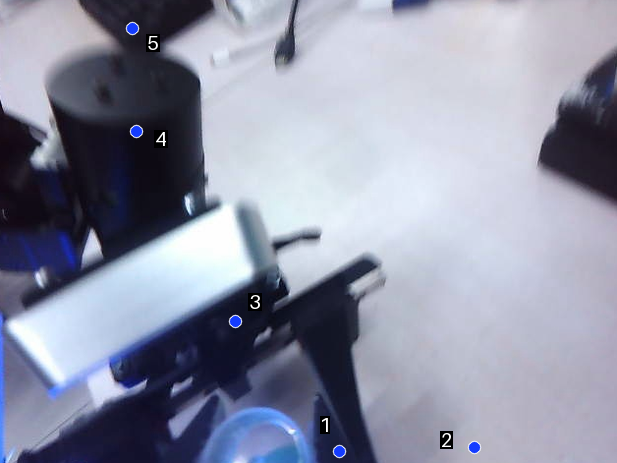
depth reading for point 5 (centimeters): 60
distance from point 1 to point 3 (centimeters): 11
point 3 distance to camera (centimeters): 19
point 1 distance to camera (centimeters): 8
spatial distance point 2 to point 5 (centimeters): 62
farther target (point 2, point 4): point 2
